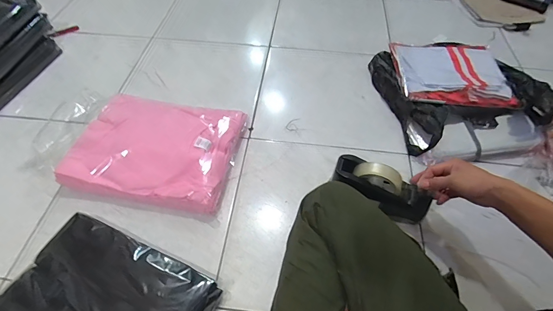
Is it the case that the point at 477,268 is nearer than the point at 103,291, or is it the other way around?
the point at 103,291

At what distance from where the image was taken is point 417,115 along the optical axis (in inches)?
31.49

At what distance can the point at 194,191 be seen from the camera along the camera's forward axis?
25.84 inches

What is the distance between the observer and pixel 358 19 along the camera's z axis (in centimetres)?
124.8

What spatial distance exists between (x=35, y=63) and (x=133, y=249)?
0.705m

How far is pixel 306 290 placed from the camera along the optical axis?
493 millimetres

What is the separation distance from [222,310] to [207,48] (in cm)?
79.2

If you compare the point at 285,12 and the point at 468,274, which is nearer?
the point at 468,274

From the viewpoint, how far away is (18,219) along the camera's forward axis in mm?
671

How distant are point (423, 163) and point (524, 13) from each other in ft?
2.445

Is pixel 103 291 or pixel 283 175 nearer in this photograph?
pixel 103 291

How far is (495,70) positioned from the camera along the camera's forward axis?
2.841ft

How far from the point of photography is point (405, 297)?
0.468 meters

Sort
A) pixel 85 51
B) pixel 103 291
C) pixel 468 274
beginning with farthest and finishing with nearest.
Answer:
1. pixel 85 51
2. pixel 468 274
3. pixel 103 291

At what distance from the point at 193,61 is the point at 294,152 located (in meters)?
0.471

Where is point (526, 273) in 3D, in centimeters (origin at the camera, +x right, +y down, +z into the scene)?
(47.4, 22.4, 60.9)

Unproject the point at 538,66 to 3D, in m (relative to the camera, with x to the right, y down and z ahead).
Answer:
(0.786, -0.268, 0.961)

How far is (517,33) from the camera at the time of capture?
39.96 inches

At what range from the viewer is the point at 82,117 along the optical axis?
2.738 feet

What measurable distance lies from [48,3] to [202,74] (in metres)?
0.924

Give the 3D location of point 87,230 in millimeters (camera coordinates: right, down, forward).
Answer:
(-355, 142, 604)

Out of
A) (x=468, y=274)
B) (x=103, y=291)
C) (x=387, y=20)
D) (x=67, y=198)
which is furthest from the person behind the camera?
(x=387, y=20)

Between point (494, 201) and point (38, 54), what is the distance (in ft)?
3.911
